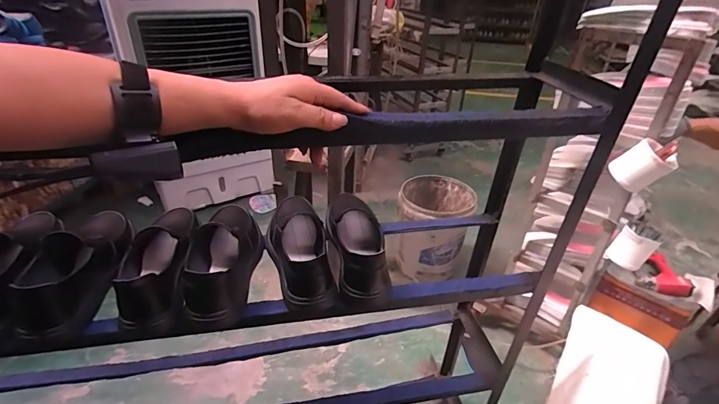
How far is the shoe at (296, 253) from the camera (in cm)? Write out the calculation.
Opposite edges: (289, 197), (309, 310)
Real span across the view ≈ 19.4 cm
Span in the image = √((309 − 289)² + (310 − 197)²) = 115 px
Focal length ≈ 390 px
Depth = focal length × real span / span in the image = 390 × 19.4 / 115 = 65.8 cm
